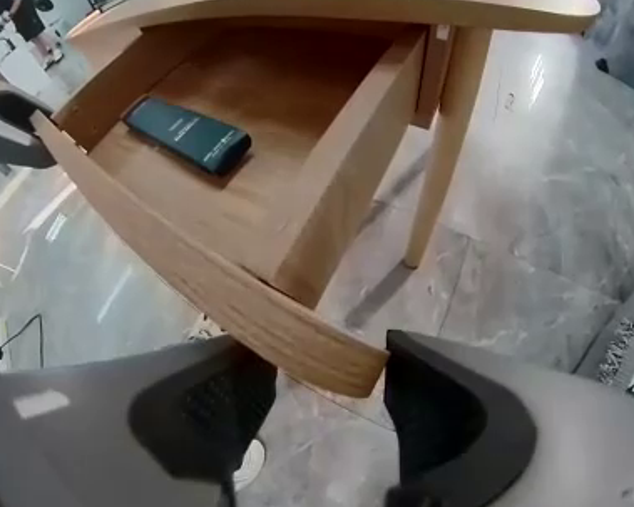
The distance from the camera to point (221, 352) is 7.1 cm.
Point (355, 389) appears at a camera distance of 7.3 cm.
Point (457, 322) lies at roughly 42.9 cm from the camera.
Of point (218, 235) and point (435, 96), the camera is closer to point (218, 235).
From the lens, point (512, 47) is about 64.7 cm away.
In camera coordinates, point (208, 129) has a depth of 14.9 cm.
